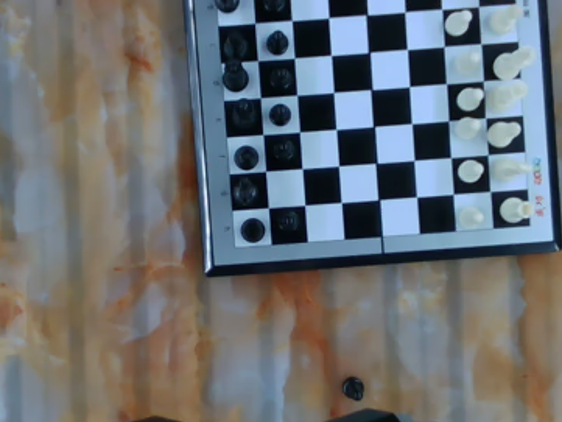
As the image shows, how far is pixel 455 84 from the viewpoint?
0.431m

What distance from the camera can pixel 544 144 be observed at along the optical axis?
1.418 ft

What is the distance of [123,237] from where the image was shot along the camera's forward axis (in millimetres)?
439

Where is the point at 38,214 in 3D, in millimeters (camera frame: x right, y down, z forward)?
(-152, 2, 438)

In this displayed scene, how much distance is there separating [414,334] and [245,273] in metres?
0.115

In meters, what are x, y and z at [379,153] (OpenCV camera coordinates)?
(0.060, -0.035, 0.430)

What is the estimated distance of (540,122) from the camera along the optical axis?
432 millimetres

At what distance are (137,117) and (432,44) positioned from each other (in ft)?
0.609

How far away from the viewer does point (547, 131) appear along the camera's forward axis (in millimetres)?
433

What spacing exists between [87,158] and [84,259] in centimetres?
6.3

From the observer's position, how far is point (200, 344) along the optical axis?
0.440 m

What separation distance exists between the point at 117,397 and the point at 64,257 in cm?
9.4

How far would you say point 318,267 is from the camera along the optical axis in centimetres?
42.8

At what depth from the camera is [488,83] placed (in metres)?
0.431

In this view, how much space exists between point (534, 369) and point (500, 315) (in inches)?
1.61

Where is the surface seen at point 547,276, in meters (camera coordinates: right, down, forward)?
(0.168, 0.041, 0.447)

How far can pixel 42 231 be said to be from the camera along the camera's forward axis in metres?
0.438
